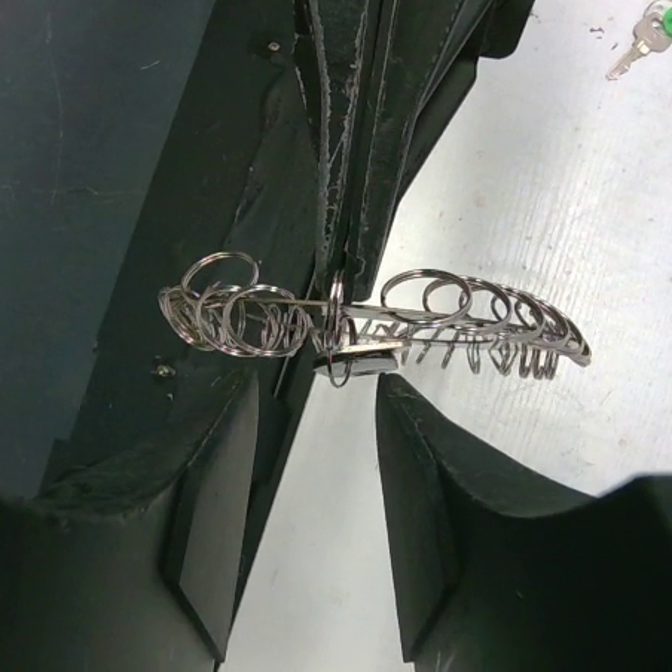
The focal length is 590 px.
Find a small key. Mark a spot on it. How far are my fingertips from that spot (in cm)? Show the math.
Where the fingertips would meet: at (315, 387), depth ≈ 14.9 cm
Small key: at (651, 39), depth ≈ 37.8 cm
Ahead = object depth - fingertip depth = 37.8 - 14.9 = 22.9 cm
Right of the fingertips ≈ 21.5 cm
Down from the fingertips ≈ -19.7 cm
Total distance = √(ahead² + right² + down²) = √(22.9² + 21.5² + (-19.7)²) = 37.1 cm
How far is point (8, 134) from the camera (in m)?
0.448
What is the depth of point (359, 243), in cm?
12.2
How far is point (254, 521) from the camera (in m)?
0.388
